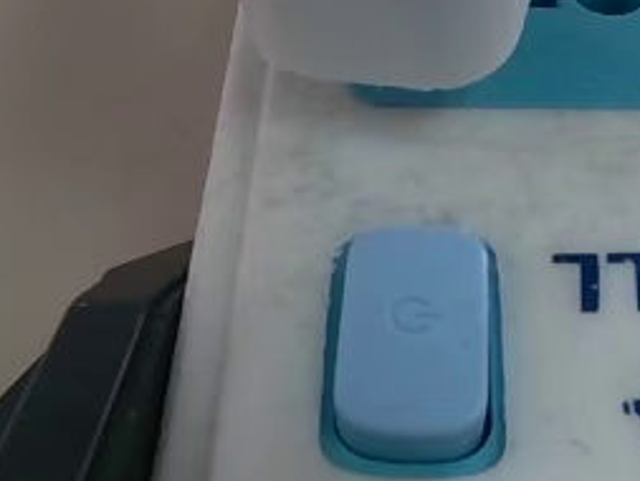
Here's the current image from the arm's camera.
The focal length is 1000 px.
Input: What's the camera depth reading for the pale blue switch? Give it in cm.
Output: 7.4
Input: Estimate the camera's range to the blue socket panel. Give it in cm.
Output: 10.3
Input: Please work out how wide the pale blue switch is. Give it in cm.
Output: 1.1
